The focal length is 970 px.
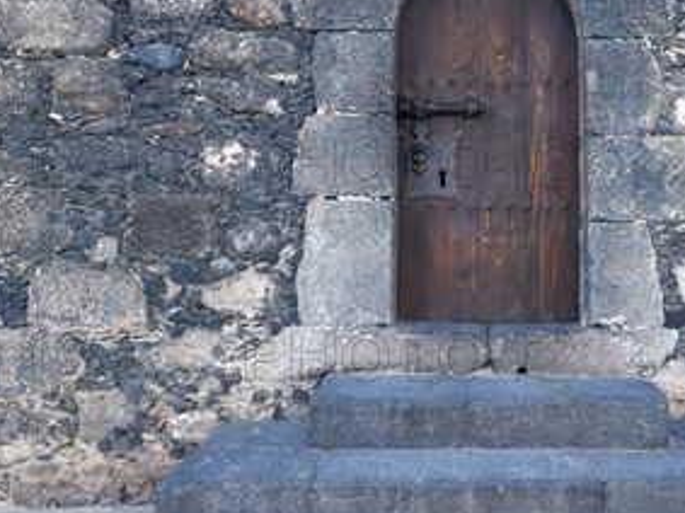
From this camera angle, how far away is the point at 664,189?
143 inches

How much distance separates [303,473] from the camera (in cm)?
319

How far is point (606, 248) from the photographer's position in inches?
144

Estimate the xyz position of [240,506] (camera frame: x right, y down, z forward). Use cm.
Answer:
(-31, 78, 311)

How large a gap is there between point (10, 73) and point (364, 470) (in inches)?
81.6

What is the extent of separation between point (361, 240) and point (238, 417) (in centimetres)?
84

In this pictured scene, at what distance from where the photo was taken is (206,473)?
10.6 feet

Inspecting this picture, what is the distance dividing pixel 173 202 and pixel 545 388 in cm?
159

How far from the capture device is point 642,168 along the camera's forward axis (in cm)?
364

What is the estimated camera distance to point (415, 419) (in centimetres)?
340

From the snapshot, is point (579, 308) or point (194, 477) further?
point (579, 308)

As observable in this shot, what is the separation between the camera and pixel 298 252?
3.82m

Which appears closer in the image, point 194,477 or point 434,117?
point 194,477

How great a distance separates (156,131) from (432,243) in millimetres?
1167

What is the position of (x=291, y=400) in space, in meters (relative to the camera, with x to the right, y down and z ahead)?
(-0.19, 0.56, 3.85)

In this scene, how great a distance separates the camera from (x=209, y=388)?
12.7 feet

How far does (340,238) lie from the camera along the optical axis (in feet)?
12.4

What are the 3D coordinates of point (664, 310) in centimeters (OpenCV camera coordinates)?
(125, 21, 365)

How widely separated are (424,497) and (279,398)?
982 mm

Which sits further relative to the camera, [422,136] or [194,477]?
[422,136]

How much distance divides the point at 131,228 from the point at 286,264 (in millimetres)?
608
